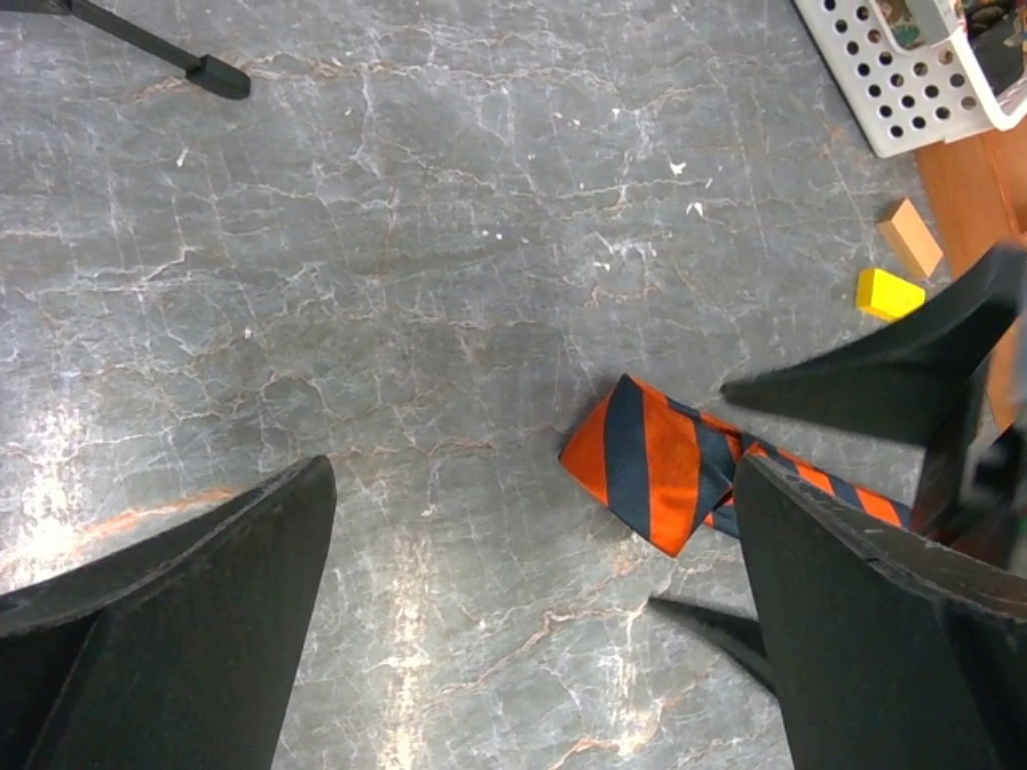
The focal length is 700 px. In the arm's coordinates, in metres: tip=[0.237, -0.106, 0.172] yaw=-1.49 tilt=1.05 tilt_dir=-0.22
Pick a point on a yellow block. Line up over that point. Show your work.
Yellow block: pixel (893, 297)
Going straight down, the gripper lands at: (364, 464)
Offset right in the image ≈ 0.328 m
Offset up in the image ≈ 0.100 m
Image right, in the arm's axes = (cos(yaw), sin(yaw)) = (cos(-1.49), sin(-1.49)) = (0.081, -0.997)
Image up, in the arm's axes = (-sin(yaw), cos(yaw)) = (0.997, 0.081)
Move = offset right × image right + offset up × image up = 0.328 × (0.081, -0.997) + 0.100 × (0.997, 0.081) = (0.126, -0.319) m
Target = tip + move = (0.237, -0.106) + (0.126, -0.319) = (0.363, -0.425) m
Length of the move = √(0.126² + (-0.319)²) = 0.343 m
Lined up before the move (within 0.02 m)? 0.343 ≥ 0.02, so no
